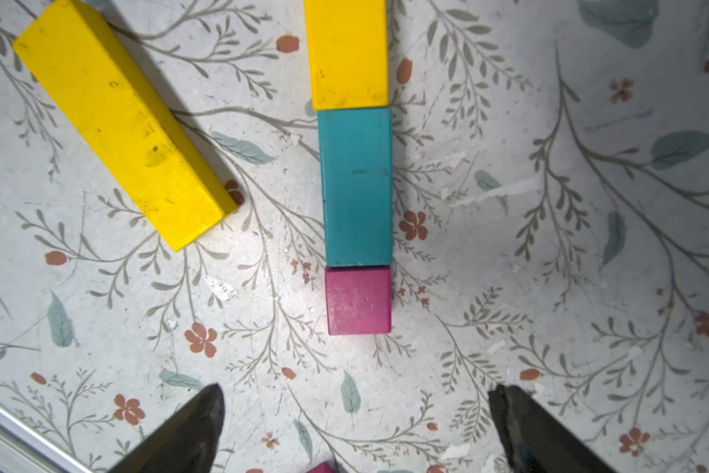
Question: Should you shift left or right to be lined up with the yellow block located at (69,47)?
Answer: The answer is left.

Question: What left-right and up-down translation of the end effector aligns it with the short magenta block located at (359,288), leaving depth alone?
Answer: That's 5 millimeters to the left and 11 millimeters up.

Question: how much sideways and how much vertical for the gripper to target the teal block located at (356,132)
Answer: Move 5 millimeters to the left and 70 millimeters up.

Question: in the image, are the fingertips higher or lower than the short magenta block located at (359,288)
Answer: In the image, the fingertips appear lower than the short magenta block located at (359,288).

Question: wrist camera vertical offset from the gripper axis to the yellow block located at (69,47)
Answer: 98 millimeters up relative to the gripper axis.

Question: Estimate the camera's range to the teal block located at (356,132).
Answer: The camera is 114 millimeters from the teal block located at (356,132).

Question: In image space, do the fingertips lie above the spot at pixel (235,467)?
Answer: Yes.

